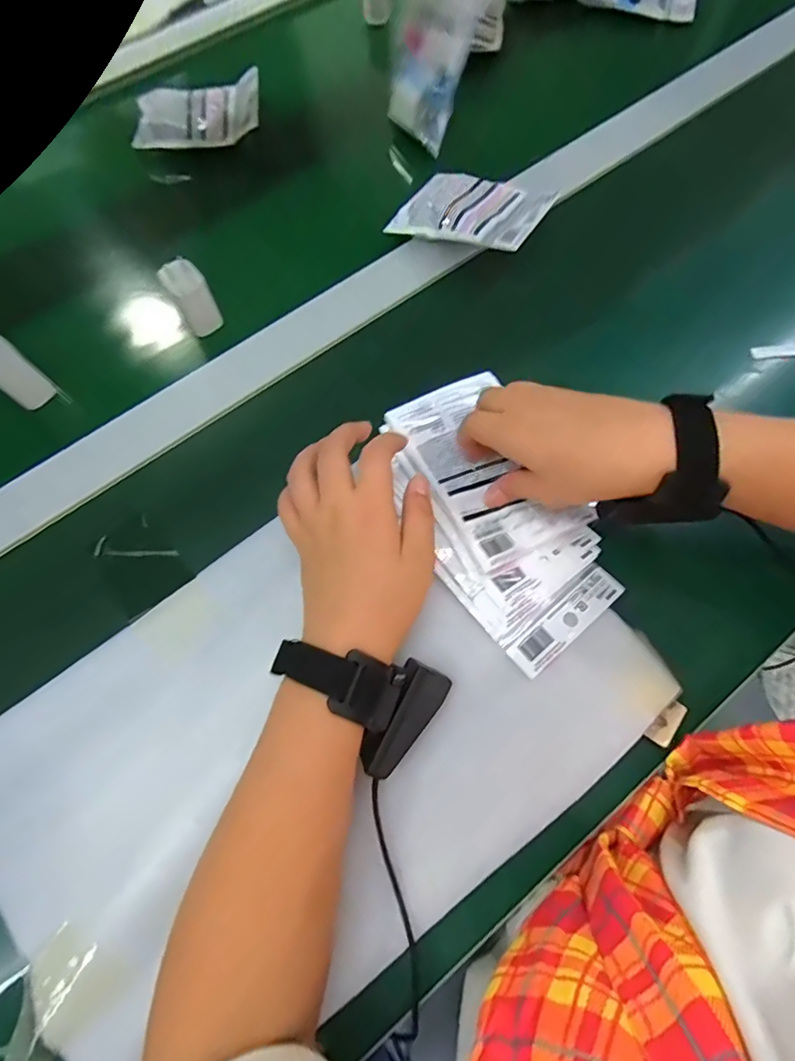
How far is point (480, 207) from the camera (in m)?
0.44
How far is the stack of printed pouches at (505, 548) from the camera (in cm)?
36.9
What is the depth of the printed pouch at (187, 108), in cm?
53.5
